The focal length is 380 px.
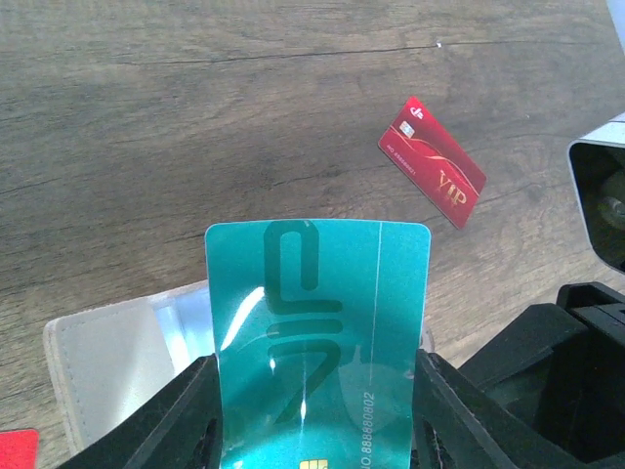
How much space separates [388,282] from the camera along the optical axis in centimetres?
9.1

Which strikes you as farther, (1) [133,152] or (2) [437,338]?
(2) [437,338]

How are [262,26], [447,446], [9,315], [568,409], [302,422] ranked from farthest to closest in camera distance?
[262,26] → [9,315] → [568,409] → [302,422] → [447,446]

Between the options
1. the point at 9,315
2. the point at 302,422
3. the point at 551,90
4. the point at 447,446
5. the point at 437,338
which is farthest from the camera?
the point at 551,90

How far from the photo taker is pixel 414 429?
0.318 ft

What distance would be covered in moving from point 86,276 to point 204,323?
0.174 feet

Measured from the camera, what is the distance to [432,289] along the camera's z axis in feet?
0.81

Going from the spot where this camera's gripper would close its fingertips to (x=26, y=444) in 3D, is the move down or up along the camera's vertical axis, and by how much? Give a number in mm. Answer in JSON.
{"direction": "down", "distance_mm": 42}

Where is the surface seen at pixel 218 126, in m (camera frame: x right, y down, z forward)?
(-0.051, -0.058, 0.198)

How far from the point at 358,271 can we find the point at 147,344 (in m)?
0.09

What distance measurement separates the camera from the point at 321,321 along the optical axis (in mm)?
93

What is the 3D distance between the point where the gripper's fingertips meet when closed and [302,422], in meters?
0.01

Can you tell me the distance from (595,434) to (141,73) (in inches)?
9.24

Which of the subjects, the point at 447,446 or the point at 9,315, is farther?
the point at 9,315

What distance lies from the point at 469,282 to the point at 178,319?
191 millimetres

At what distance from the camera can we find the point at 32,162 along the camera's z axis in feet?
0.52

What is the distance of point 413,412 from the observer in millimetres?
97

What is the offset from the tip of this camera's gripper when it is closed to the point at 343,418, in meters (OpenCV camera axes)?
(0.006, 0.011, 0.001)

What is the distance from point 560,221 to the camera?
0.32 m

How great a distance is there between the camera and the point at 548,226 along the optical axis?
314mm

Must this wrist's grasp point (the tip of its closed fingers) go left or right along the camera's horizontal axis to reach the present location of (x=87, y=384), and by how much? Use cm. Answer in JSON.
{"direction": "left", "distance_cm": 6.2}

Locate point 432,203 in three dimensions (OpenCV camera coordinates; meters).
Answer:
(0.078, -0.023, 0.259)

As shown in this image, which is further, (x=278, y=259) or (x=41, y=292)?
(x=41, y=292)

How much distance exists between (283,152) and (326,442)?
15.4 cm

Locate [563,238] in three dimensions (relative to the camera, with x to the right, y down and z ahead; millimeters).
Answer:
(210, 1, 322)

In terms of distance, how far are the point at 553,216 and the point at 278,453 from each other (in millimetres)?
315

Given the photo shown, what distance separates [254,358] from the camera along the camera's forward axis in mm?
92
